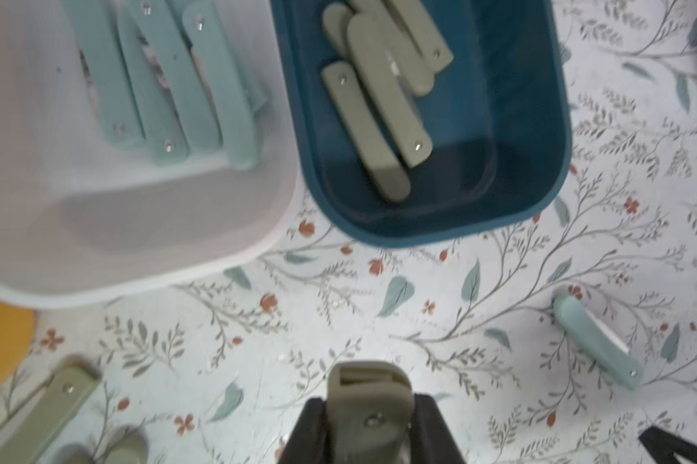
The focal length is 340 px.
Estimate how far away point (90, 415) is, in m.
0.209
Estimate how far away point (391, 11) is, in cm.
23.9
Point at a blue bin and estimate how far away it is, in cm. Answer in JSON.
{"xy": [494, 108], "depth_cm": 25.4}
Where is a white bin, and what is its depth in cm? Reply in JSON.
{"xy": [60, 221], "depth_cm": 20.2}
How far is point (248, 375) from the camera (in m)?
0.225
